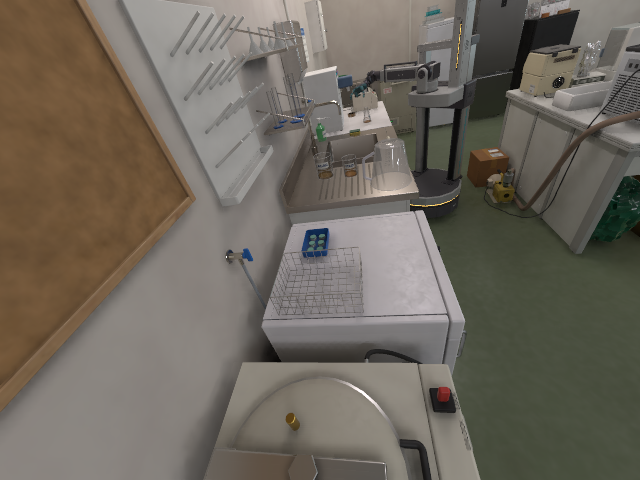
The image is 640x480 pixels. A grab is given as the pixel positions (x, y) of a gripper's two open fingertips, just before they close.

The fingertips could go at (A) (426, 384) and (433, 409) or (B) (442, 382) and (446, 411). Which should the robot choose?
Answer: B

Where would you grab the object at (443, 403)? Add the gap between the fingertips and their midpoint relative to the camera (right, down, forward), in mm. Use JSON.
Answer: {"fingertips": [[428, 387], [459, 403]], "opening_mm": 68, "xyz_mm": [286, 361, 606]}

